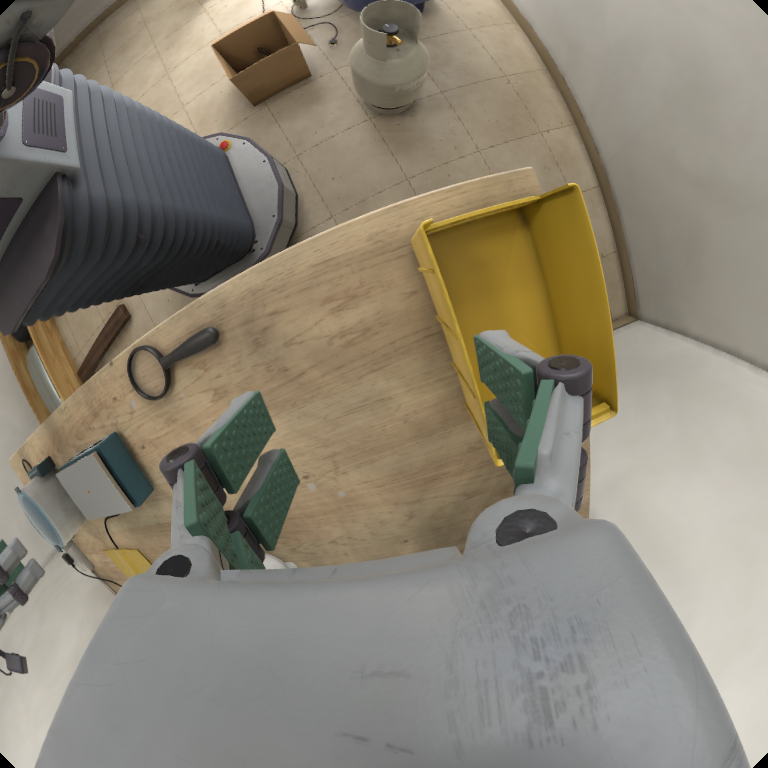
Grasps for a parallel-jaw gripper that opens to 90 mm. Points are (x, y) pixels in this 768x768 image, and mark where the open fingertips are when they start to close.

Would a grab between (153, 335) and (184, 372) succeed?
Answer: Yes

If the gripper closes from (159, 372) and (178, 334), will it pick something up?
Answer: No

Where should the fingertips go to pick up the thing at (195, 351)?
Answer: [[158, 340], [180, 370]]

